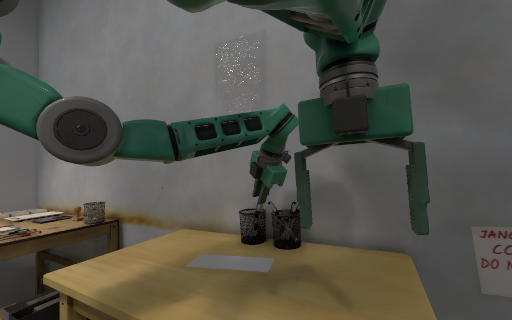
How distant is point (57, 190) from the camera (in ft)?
4.859

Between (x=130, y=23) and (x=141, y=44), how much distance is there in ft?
0.542

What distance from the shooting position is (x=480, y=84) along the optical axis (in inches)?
19.36

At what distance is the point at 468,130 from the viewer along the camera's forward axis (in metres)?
0.499

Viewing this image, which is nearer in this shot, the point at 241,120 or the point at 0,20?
the point at 241,120

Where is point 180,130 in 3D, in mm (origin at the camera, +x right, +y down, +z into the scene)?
(-135, -53, 392)

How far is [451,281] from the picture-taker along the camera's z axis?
506 millimetres

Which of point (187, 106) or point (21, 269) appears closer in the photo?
point (187, 106)

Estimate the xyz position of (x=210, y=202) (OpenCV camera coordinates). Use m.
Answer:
(-0.177, 0.165, 0.851)

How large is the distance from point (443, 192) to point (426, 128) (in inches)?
6.20

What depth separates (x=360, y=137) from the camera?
229mm

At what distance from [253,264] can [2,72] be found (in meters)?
0.541

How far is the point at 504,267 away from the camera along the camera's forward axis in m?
0.466

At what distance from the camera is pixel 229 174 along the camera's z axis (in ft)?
2.662

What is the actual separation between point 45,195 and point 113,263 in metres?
1.520

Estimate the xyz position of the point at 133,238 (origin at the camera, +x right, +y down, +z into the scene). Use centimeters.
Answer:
(-60.2, 38.6, 107.4)

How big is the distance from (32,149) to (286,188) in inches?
78.50

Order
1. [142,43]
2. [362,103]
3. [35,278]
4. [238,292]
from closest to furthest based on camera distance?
[362,103]
[238,292]
[142,43]
[35,278]

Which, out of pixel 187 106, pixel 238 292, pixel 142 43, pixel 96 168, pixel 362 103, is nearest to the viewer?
pixel 362 103

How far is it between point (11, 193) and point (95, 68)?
1.101 m

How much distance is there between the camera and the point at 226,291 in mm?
407

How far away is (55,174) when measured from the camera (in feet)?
4.927

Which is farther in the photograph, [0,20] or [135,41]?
[0,20]
